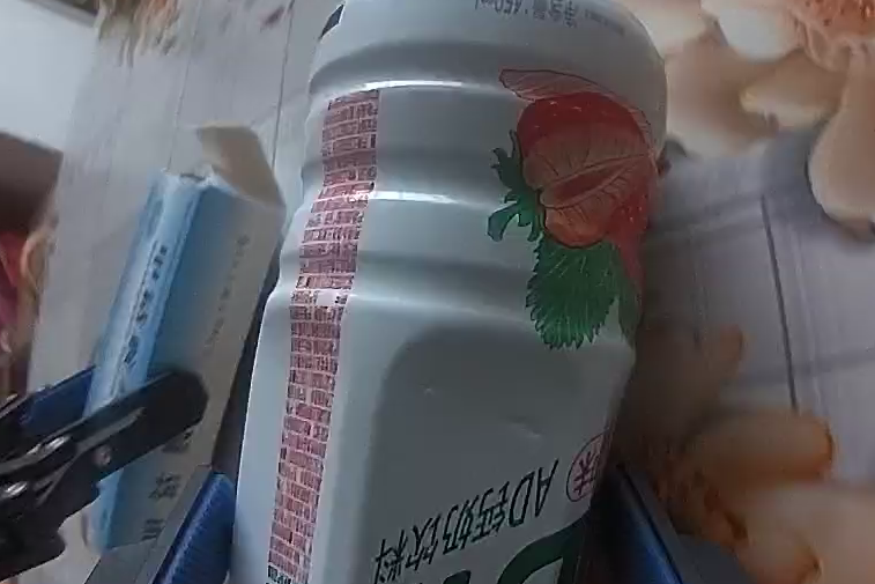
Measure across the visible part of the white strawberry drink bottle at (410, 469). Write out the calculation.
Real size ≈ 5.2 cm
Edge pixels: (243, 438), (590, 504)
Size in the image = √((590 - 243)² + (504 - 438)²) = 353 px
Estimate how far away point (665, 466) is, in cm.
12.3
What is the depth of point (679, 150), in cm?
13.5
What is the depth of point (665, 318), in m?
0.130
